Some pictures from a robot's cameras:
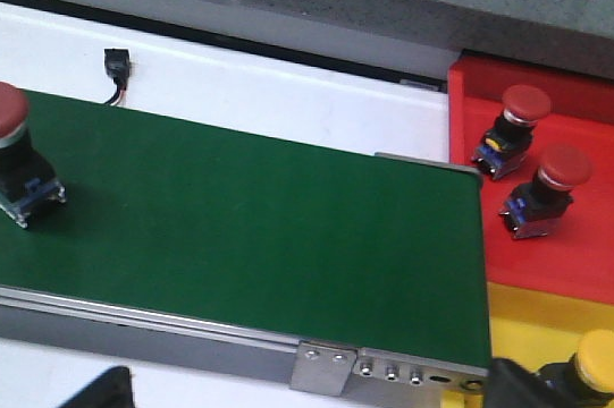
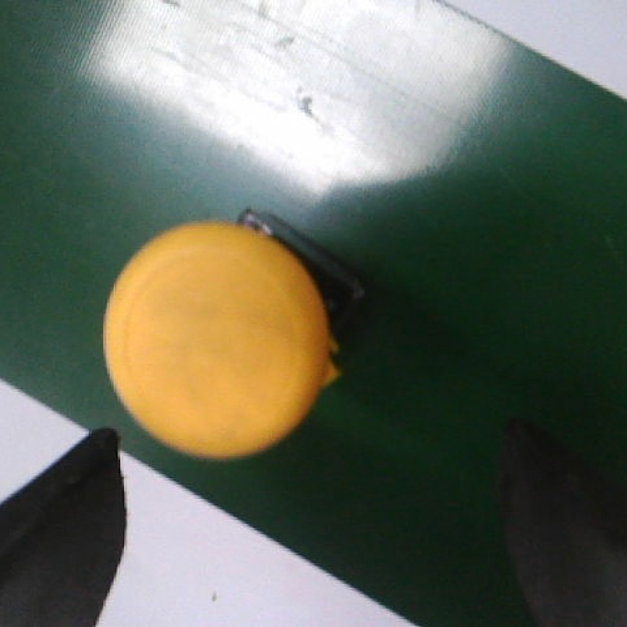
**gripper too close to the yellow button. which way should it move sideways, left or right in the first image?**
left

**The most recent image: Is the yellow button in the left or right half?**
left

